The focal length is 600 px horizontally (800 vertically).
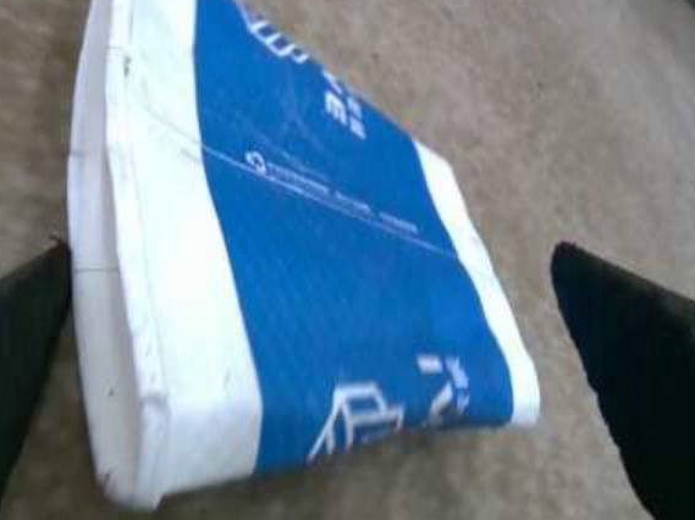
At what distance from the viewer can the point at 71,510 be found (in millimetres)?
95

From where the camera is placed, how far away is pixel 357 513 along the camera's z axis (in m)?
0.138

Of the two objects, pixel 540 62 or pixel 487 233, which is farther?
pixel 540 62

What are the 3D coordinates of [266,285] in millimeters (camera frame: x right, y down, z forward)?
(-16, 4, 116)

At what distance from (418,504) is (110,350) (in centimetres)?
8.9

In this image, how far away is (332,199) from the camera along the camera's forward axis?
5.71 inches

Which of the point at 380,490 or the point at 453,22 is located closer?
the point at 380,490

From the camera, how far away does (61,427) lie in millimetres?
101

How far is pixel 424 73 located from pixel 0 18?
18.9 centimetres

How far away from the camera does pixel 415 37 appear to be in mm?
290

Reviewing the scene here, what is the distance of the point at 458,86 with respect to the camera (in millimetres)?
298

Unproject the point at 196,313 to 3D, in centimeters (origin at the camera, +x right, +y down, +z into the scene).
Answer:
(-2.7, 0.7, 10.2)

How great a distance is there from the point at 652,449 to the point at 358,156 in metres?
0.087

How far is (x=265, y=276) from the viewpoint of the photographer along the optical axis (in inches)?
4.61

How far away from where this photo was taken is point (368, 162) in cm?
16.4

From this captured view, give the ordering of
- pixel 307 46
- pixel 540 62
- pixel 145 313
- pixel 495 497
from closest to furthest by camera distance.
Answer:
1. pixel 145 313
2. pixel 495 497
3. pixel 307 46
4. pixel 540 62

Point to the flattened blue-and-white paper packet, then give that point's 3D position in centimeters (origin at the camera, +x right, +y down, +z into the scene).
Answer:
(290, 231), at (-1.3, -0.5, 12.9)

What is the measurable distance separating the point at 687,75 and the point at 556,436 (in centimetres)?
82.6
